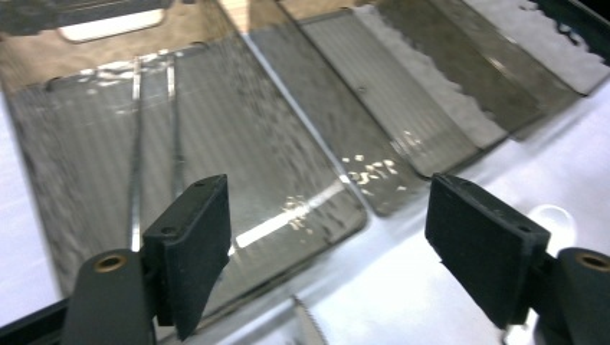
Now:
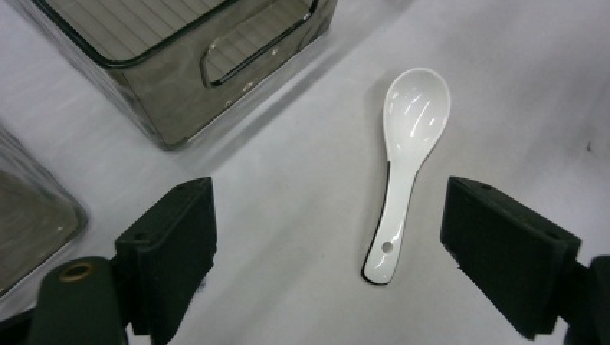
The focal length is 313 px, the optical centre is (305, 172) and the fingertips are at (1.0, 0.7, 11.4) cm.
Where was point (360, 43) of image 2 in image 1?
[505, 174]
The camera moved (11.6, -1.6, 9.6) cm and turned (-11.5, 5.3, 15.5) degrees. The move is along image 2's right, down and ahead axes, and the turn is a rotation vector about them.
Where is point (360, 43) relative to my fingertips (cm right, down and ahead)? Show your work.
In image 1: (505, 174)
Lens distortion: small
Corrected for the turn = (505, 174) rotated by (11.5, -5.3, -15.5) degrees = (458, 63)
Disparity in x = 458 - 360 = 98 px
Pixels from centre = 458 - 305 = 153 px
Depth = (focal length × move right - pixels from centre × move ahead) / disparity = (313 × 11.6 - 153 × 9.6) / 98 = (3630.8 - 1468.8) / 98 = 2162 / 98 = 22.1 cm
Right of the camera = (x - centre x) × depth / focal length = (360 - 305) × 22.1 / 313 = 3.9 cm
Down from the camera = (y - centre y) × depth / focal length = (43 - 172) × 22.1 / 313 = -9.1 cm
From the fingertips = (right, down, depth) - fingertips = (3.9, -9.1, 22.1) - (1.0, 0.7, 11.4) = (2.9, -9.8, 10.7) cm
Between the fingers? no
